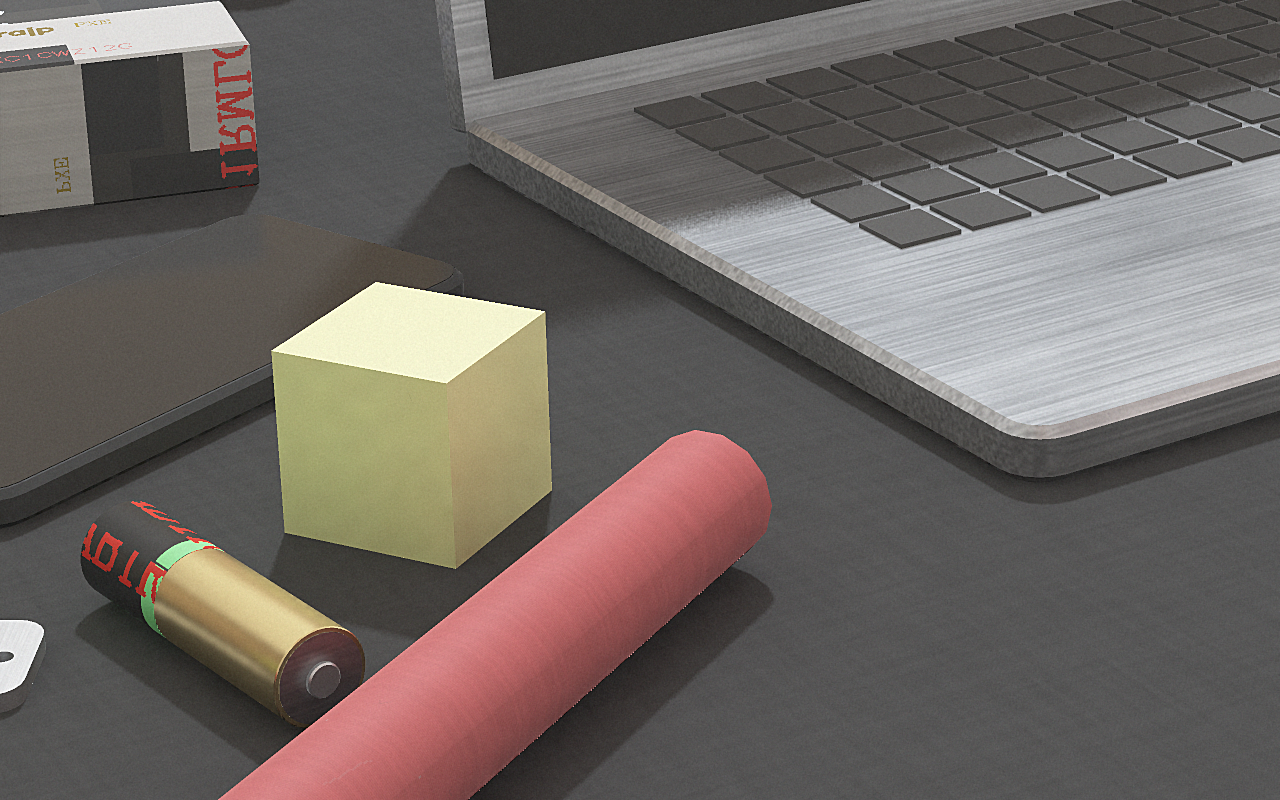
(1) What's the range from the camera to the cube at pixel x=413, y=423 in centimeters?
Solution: 62 centimeters
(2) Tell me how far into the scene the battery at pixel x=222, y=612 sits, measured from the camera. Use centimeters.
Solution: 58 centimeters
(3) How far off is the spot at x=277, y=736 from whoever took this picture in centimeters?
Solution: 58 centimeters
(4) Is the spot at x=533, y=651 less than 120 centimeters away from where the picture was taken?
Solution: yes
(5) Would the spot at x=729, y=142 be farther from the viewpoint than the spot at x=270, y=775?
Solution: yes
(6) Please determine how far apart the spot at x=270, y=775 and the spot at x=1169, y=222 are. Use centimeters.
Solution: 31 centimeters
